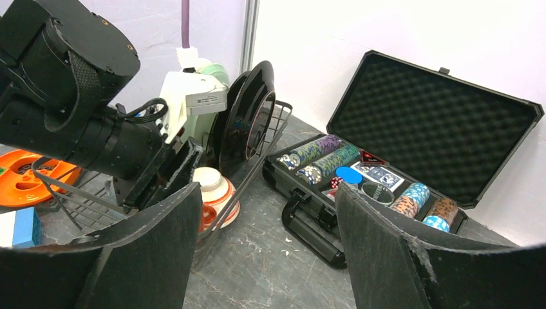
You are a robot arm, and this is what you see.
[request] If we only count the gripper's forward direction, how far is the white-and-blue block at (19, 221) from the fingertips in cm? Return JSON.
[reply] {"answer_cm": 8.3}
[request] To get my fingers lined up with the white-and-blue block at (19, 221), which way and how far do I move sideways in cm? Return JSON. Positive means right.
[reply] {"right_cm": -33.5}
